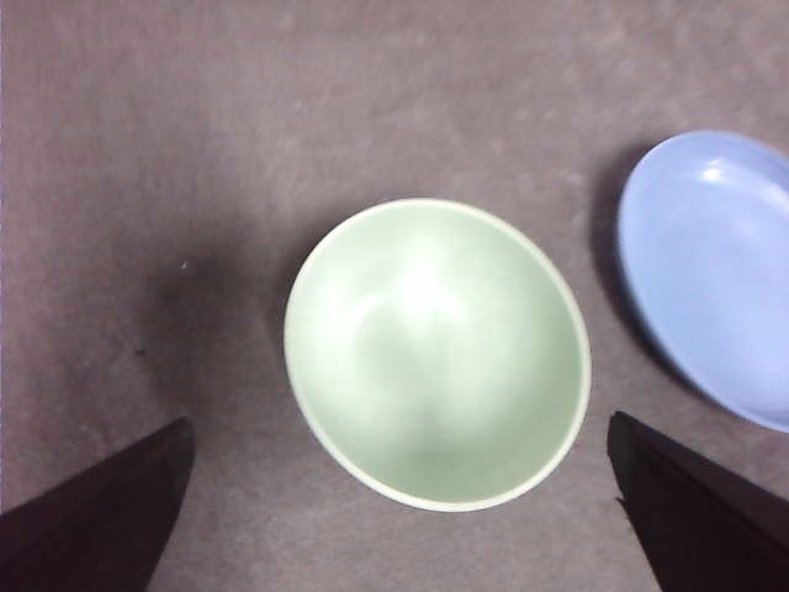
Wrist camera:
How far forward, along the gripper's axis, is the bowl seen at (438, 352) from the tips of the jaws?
16 cm.
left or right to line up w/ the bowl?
Right.
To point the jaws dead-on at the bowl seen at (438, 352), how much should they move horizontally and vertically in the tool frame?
2 cm to the right; 6 cm down.
